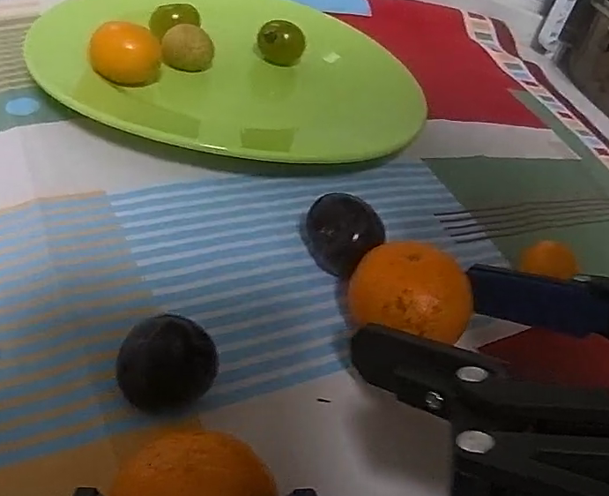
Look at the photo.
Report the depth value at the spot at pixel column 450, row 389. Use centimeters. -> 12.5 centimeters
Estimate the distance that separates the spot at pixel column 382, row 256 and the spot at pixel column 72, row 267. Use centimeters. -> 10.1 centimeters
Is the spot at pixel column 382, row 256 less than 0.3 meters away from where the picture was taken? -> Yes
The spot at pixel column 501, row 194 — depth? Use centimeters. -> 28.9 centimeters
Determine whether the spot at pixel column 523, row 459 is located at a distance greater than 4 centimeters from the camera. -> Yes
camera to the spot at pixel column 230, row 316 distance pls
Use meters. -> 0.173 meters
